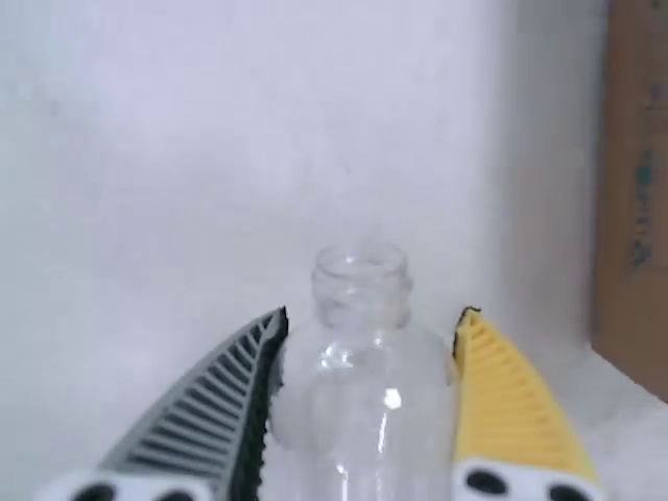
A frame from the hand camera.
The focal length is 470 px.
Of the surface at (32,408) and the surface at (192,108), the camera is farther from the surface at (32,408).
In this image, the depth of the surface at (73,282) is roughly 16.2 cm.
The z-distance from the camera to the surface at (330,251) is 15.3 cm.
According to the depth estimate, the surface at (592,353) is 15.6 cm from the camera.
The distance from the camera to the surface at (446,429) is 9.4 cm.
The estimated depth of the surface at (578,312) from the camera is 15.3 cm.
